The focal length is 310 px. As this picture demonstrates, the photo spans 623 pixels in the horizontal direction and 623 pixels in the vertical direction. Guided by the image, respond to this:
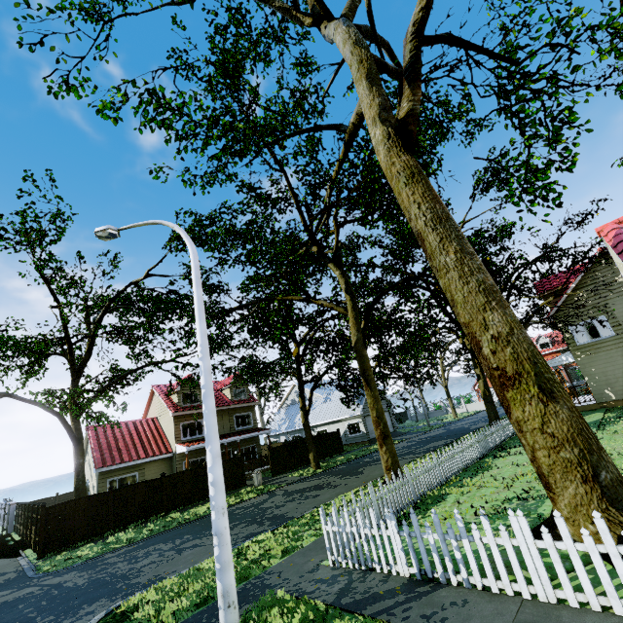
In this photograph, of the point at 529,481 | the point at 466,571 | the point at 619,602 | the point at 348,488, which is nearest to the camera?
the point at 619,602

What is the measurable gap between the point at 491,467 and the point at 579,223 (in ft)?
56.0

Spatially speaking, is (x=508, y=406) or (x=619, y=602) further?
(x=508, y=406)

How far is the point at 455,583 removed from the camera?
17.0ft

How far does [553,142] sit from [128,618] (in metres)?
19.6

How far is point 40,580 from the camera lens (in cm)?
1133

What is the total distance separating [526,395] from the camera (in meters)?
5.79

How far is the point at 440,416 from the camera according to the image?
47.9 metres

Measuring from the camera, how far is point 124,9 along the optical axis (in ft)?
62.3

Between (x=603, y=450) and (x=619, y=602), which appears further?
(x=603, y=450)

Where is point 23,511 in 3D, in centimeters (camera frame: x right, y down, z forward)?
(-2166, 1506, 2345)

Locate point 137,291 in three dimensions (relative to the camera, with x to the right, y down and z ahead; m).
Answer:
(-13.52, -1.55, 24.23)

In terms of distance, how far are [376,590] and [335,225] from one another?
15371 millimetres

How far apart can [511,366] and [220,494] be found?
5901 mm

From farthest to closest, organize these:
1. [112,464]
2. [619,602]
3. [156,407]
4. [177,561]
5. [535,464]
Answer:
[156,407] → [112,464] → [177,561] → [535,464] → [619,602]

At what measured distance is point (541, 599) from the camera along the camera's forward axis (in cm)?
436

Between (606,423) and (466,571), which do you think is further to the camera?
(606,423)

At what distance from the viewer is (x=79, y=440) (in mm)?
19734

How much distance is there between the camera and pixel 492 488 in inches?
368

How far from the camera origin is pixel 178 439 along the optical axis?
83.5 ft

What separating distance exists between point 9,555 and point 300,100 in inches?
1255

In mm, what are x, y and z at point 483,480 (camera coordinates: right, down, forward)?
(5731, 5634, 10391)

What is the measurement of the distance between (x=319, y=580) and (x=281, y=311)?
1608 centimetres
